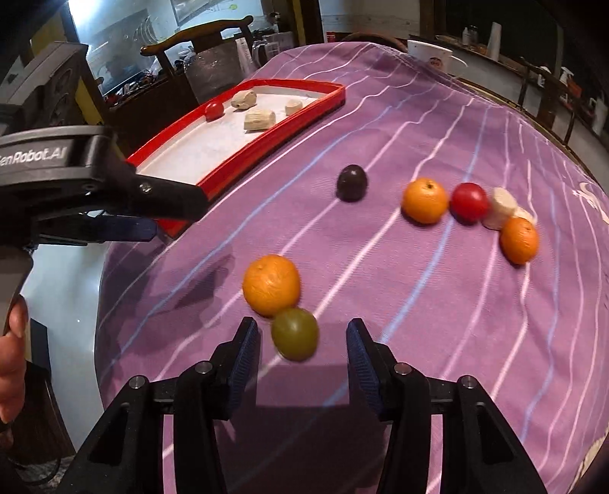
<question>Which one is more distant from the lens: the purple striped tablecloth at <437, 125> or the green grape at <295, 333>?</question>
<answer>the purple striped tablecloth</answer>
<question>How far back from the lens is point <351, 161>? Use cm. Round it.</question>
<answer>20 cm</answer>
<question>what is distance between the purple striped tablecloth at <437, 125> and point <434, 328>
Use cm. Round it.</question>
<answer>26 cm</answer>
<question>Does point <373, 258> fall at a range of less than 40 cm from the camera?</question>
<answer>yep</answer>
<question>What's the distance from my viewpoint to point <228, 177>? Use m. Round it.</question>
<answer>0.19 m</answer>
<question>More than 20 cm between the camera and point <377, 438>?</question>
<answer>nope</answer>
